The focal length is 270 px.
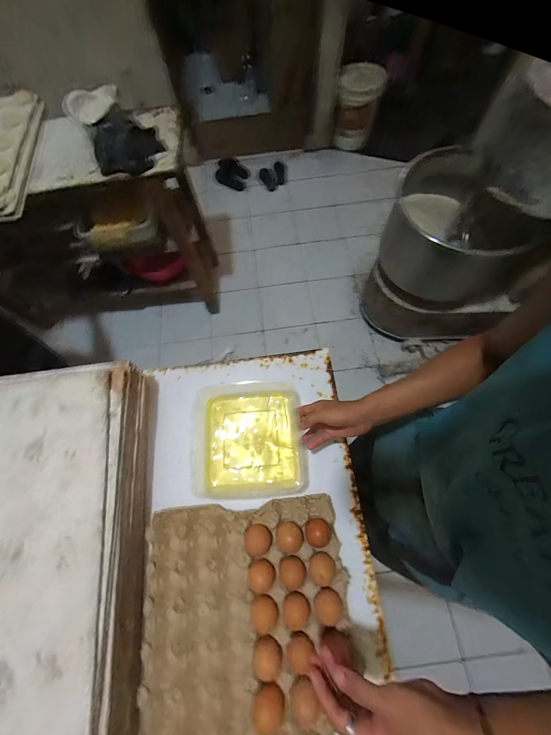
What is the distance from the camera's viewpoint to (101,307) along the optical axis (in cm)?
149.3

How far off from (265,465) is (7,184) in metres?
1.095

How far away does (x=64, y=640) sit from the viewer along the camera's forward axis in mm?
363

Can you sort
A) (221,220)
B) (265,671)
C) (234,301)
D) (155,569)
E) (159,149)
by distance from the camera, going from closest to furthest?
1. (265,671)
2. (155,569)
3. (159,149)
4. (234,301)
5. (221,220)

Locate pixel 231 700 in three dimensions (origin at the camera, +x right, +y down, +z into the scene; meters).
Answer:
(-0.065, 0.494, 0.395)

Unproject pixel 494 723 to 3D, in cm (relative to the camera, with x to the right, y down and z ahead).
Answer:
(21.0, 34.1, 25.5)

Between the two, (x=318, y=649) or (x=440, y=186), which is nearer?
(x=318, y=649)

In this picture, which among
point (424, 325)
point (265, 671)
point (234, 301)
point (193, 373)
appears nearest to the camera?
point (265, 671)

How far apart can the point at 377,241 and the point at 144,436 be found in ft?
5.454

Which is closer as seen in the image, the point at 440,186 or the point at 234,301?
the point at 440,186

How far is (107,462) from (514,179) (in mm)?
1139

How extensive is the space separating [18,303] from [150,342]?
647 mm

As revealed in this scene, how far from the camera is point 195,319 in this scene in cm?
154.2

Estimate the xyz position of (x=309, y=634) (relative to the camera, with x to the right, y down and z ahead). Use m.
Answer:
(0.052, 0.400, 0.399)

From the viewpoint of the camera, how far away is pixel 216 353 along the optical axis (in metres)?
1.443

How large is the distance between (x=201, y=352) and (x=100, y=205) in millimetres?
790

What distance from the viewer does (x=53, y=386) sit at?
0.476 m

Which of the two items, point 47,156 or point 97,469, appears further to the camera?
point 47,156

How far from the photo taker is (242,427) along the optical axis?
551 mm

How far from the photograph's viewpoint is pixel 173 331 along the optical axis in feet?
4.937

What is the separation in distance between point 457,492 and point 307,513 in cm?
24.4

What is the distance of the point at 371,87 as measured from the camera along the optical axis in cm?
183.0

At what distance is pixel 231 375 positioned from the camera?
59.6 centimetres
